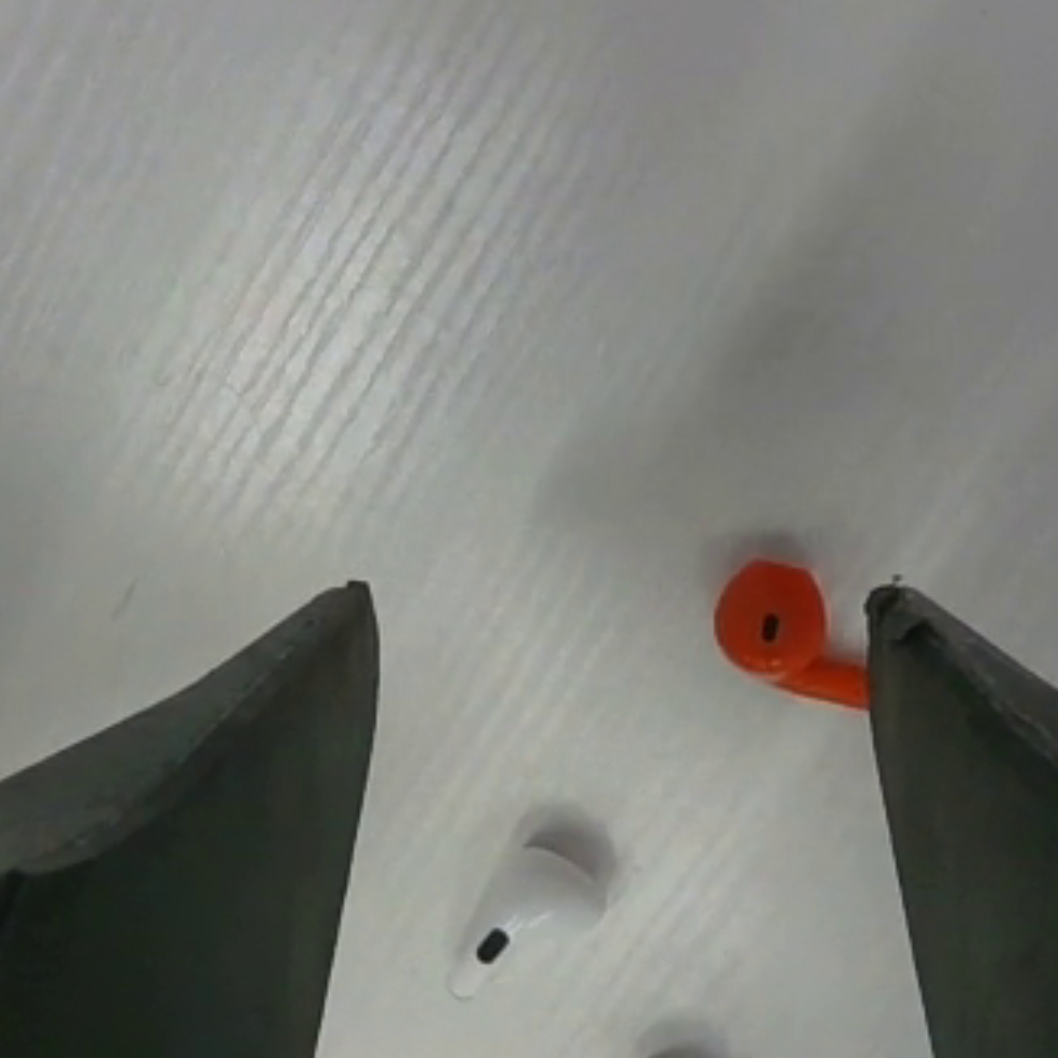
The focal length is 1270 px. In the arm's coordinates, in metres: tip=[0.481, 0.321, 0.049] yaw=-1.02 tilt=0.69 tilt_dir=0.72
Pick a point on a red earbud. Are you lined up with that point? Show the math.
Red earbud: pixel (770, 611)
Spot straight below the gripper: (655, 535)
Gap right in the picture ≈ 0.017 m
Gap up in the picture ≈ -0.008 m
Picture right, in the arm's axes = (cos(yaw), sin(yaw)) = (cos(-1.02), sin(-1.02)) = (0.523, -0.852)
Picture up, in the arm's axes = (-sin(yaw), cos(yaw)) = (0.852, 0.523)
Move = gap right × picture right + gap up × picture up = 0.017 × (0.523, -0.852) + (-0.008) × (0.852, 0.523) = (0.002, -0.019) m
Target = tip + move = (0.481, 0.321) + (0.002, -0.019) = (0.483, 0.302) m
Distance to move = √(0.002² + (-0.019)²) = 0.019 m
Lined up (within 0.02 m)? 0.019 < 0.02, so yes
